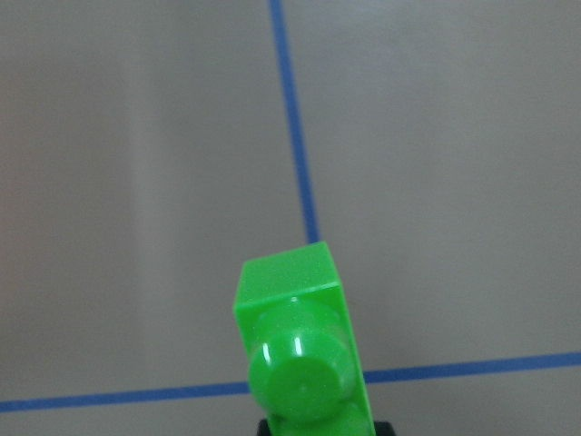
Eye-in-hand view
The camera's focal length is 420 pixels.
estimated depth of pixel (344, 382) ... 111 mm
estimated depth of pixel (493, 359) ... 303 mm
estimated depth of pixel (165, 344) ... 338 mm
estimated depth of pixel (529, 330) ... 299 mm
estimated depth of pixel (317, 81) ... 309 mm
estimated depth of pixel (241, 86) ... 317 mm
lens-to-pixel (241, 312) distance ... 122 mm
